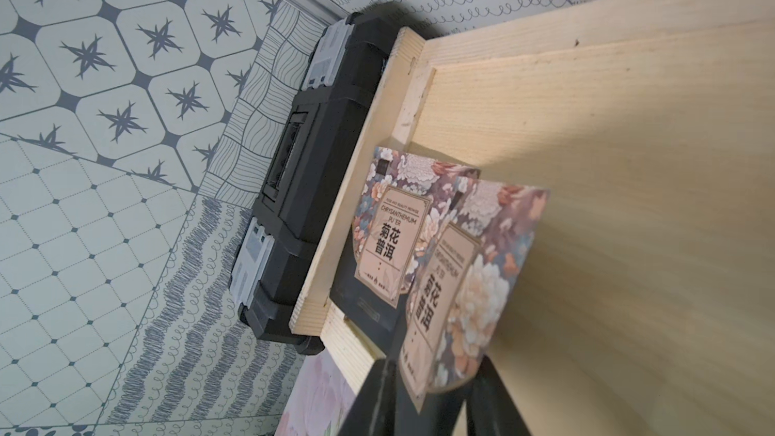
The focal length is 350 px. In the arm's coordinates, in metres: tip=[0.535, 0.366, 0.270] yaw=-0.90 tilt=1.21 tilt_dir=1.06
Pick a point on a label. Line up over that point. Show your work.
Label: at (395, 228)
Going straight down, the gripper lands at: (494, 383)
Gap right in the picture ≈ -0.050 m
Gap up in the picture ≈ 0.066 m
Picture right, in the arm's axes = (cos(yaw), sin(yaw)) = (cos(-0.90), sin(-0.90)) = (0.622, -0.783)
Picture up, in the arm's axes = (-sin(yaw), cos(yaw)) = (0.783, 0.622)
Move = gap right · picture right + gap up · picture up = -0.050 · (0.622, -0.783) + 0.066 · (0.783, 0.622) = (0.021, 0.080) m
Goal = tip + move = (0.535, 0.366) + (0.021, 0.080) = (0.556, 0.446) m
Length of the move = √(0.021² + 0.080²) = 0.083 m
Lined up before the move (within 0.02 m)? 0.083 ≥ 0.02, so no
